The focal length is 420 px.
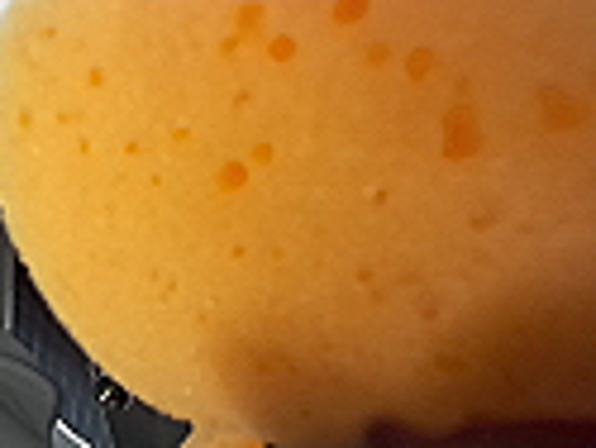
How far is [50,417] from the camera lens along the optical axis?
2.222 feet

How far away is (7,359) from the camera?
2.345 feet

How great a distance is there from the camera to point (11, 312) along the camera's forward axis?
103.9 cm

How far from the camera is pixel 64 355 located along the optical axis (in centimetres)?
100.8

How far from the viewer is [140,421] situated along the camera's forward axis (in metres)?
0.47

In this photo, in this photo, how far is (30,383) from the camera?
0.70 meters

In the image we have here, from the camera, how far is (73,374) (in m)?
1.02
